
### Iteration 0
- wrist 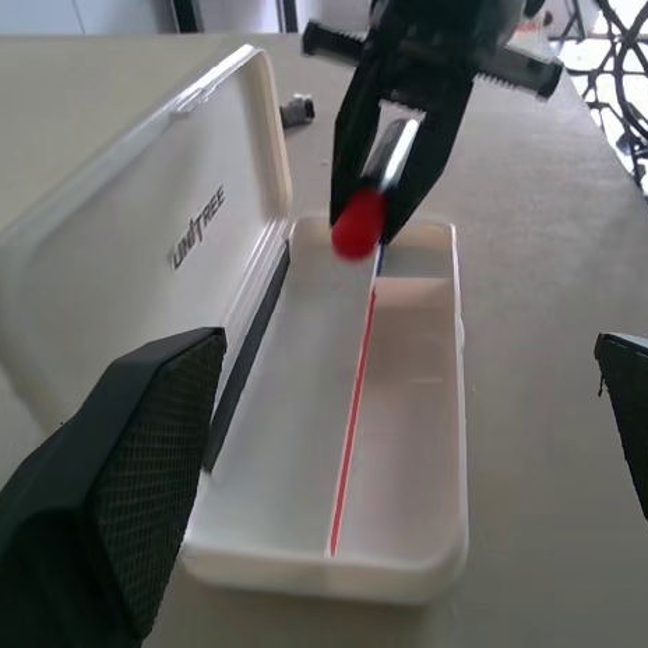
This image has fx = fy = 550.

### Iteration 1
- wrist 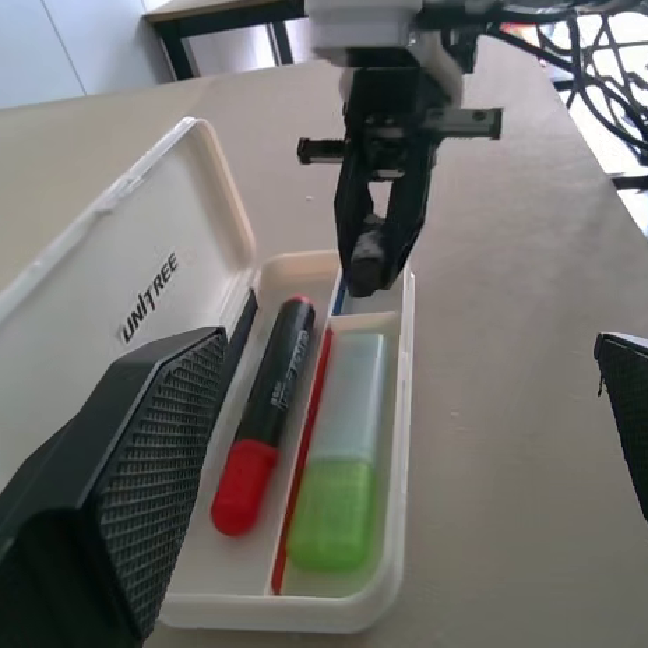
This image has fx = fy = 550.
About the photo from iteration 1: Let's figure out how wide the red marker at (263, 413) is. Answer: Just about 17 millimeters.
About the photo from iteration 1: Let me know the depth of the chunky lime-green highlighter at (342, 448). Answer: The depth is 207 millimeters.
